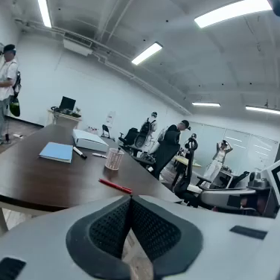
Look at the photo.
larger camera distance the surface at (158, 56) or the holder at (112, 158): The surface at (158, 56)
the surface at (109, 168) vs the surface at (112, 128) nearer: The surface at (109, 168)
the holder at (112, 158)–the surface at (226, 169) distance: 4.43 m
